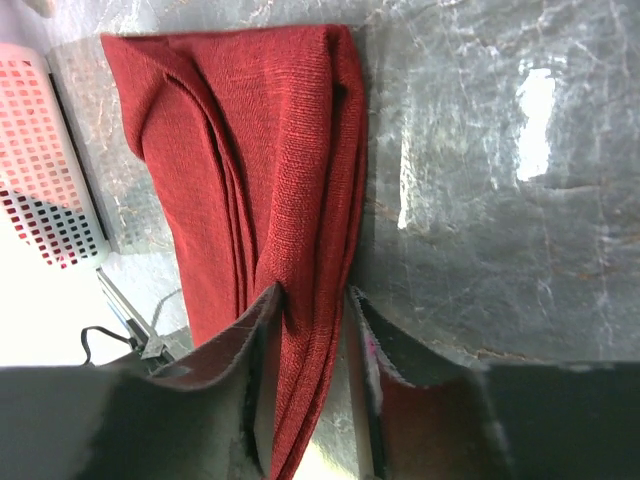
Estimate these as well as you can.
Straight-line distance, pixel x=144, y=79 to pixel x=166, y=157? [m] Round it.
Answer:
0.04 meters
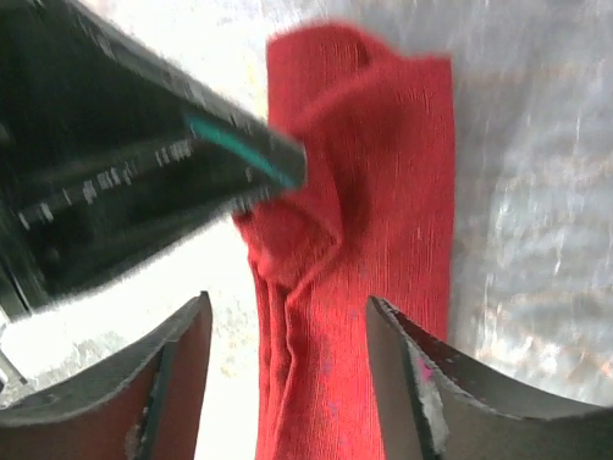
Straight-line distance, pixel x=601, y=51 to pixel x=147, y=243? [m] Round it.
Answer:
0.14 meters
